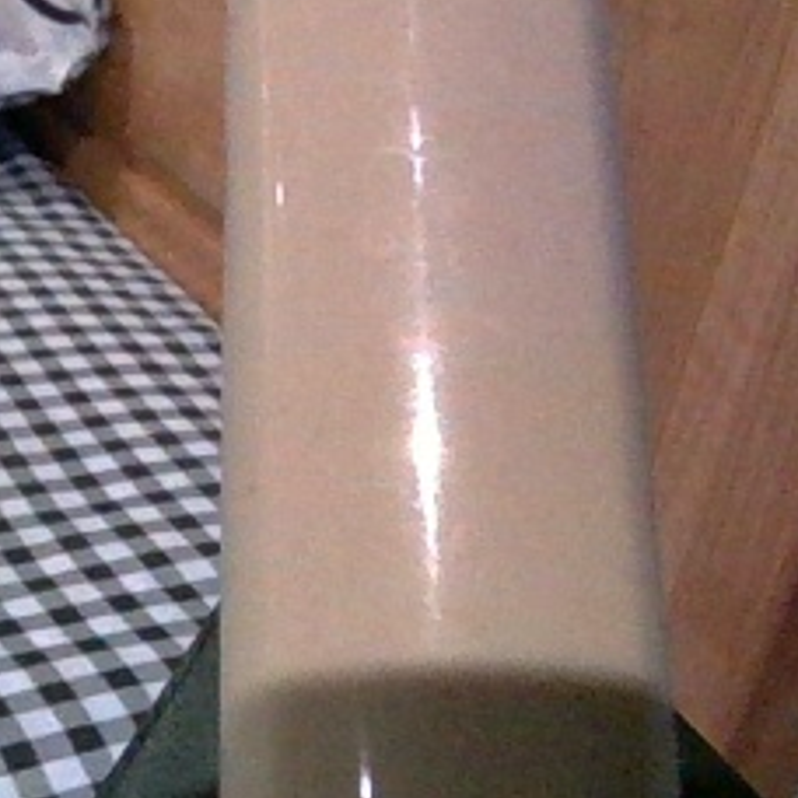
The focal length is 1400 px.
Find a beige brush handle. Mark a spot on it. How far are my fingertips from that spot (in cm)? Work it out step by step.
Where the fingertips would meet: pixel (382, 636), depth: about 10.0 cm
Beige brush handle: pixel (449, 782), depth: about 6.5 cm
Ahead = object depth - fingertip depth = 6.5 - 10.0 = -3.5 cm
Right of the fingertips: about 0.0 cm
Down from the fingertips: about -0.1 cm
Total distance = sqrt(ahead^2 + right^2 + down^2) = sqrt((-3.5)^2 + 0.0^2 + (-0.1)^2) = 3.5 cm
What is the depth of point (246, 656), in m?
0.072
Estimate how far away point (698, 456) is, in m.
0.453
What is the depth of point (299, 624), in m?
0.070
